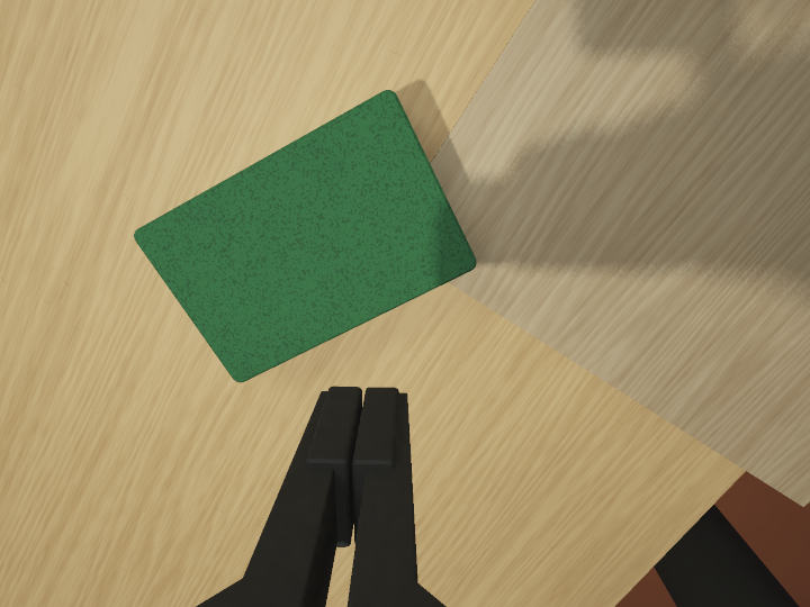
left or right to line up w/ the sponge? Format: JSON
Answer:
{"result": "left"}
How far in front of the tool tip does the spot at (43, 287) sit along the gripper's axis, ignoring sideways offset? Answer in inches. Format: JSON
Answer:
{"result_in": 5}
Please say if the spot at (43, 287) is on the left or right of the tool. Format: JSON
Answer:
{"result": "left"}
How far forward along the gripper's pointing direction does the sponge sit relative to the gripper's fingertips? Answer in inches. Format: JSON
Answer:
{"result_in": 4}
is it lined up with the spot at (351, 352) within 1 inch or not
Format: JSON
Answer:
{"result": false}
